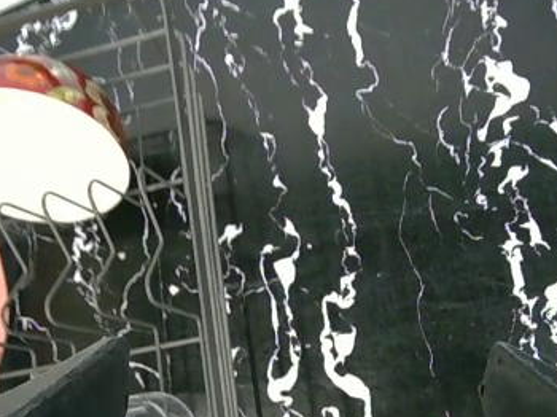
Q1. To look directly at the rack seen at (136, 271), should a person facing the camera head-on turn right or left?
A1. right

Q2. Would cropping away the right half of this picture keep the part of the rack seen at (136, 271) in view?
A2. yes

